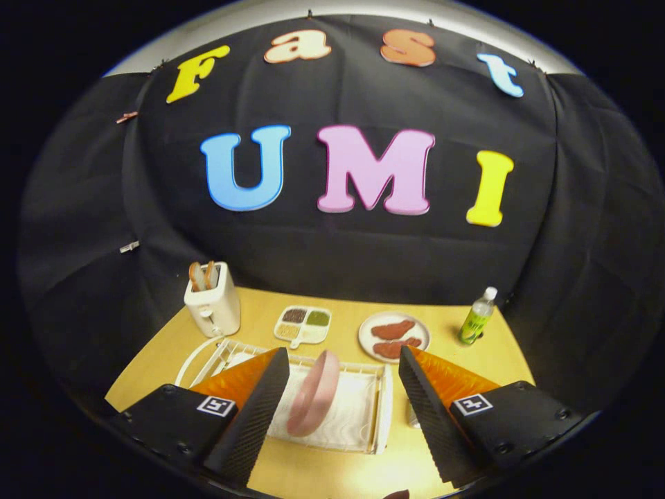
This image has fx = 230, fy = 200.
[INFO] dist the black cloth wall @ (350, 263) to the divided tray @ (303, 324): 278 mm
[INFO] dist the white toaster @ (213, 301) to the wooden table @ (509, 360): 789 mm
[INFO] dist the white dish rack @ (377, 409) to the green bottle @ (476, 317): 334 mm
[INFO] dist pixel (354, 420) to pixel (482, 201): 774 mm
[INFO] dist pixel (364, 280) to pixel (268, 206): 426 mm
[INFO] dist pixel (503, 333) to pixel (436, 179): 582 mm
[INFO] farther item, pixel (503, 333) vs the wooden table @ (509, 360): Pixel (503, 333)
